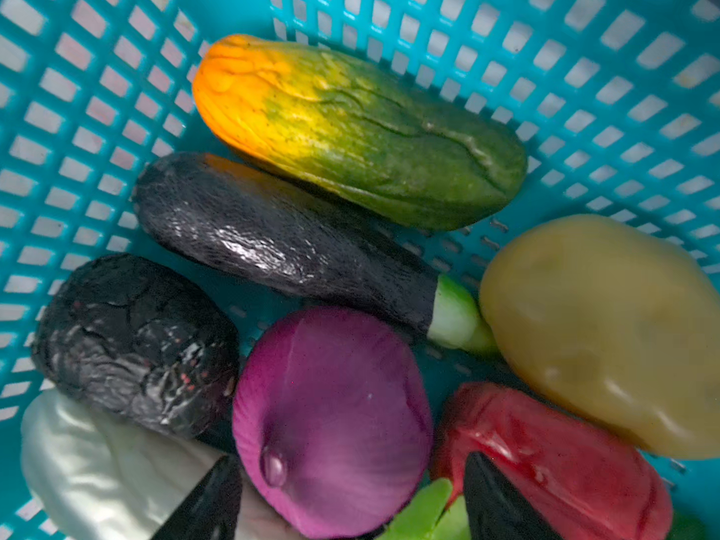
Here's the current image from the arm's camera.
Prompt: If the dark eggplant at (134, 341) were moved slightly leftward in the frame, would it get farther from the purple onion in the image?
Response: yes

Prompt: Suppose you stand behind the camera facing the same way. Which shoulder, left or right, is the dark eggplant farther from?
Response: right

